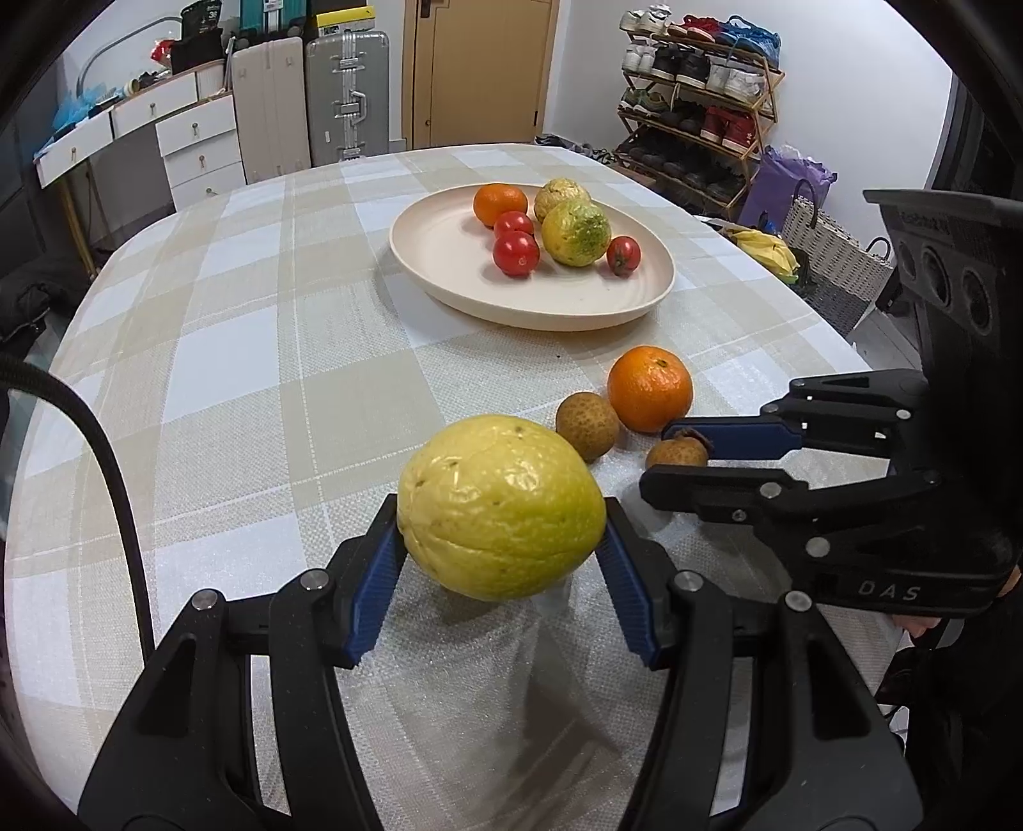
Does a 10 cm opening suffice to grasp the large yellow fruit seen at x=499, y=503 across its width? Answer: Yes.
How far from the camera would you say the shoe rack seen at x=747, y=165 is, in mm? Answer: About 1324 mm.
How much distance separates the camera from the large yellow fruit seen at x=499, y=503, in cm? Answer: About 9.4 cm.
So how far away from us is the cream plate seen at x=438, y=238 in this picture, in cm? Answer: About 32.6 cm.
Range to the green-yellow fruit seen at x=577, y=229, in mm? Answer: About 281 mm.
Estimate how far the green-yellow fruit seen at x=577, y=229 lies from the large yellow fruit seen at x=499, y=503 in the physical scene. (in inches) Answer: About 9.9 in.
